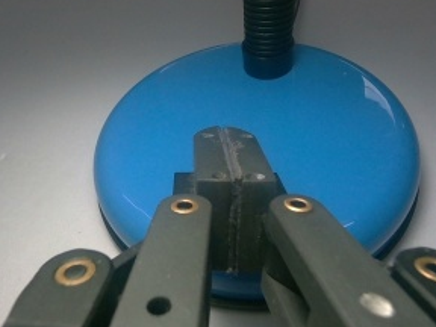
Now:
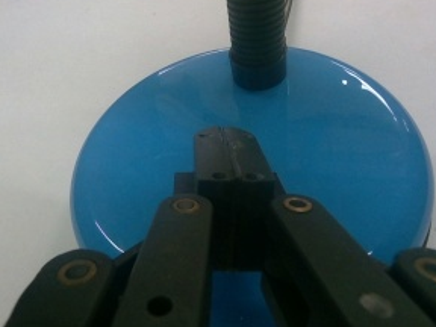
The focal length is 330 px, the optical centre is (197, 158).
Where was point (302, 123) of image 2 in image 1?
[305, 110]
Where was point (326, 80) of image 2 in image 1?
[329, 73]
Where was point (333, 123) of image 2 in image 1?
[334, 111]
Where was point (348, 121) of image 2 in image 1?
[348, 110]
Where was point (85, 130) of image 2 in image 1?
[100, 115]
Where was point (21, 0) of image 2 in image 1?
out of view
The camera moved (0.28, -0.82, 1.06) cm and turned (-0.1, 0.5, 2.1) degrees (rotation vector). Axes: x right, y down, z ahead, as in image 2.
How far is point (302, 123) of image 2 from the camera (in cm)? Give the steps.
Same point in image 1: (305, 110)
Lens distortion: small
With the camera's turn undone = (305, 110) rotated by (0.1, -0.5, -2.1) degrees = (300, 106)
Parallax in y = 106 − 123 = -17 px
Pixels from centre = 106 − 158 = -52 px
Depth = (focal length × move down − pixels from centre × move ahead) / parallax = (330 × (-0.82) − (-52) × 1.06) / (-17) = (-270.6 − (-55.12)) / (-17) = -215.48 / (-17) = 12.7 cm
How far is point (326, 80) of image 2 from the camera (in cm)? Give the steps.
Same point in image 1: (329, 73)
Lens distortion: small
With the camera's turn undone = (329, 73) rotated by (0.1, -0.5, -2.1) degrees = (323, 68)
Parallax in y = 68 − 80 = -12 px
Pixels from centre = 68 − 158 = -90 px
Depth = (focal length × move down − pixels from centre × move ahead) / parallax = (330 × (-0.82) − (-90) × 1.06) / (-12) = (-270.6 − (-95.4)) / (-12) = -175.2 / (-12) = 14.6 cm
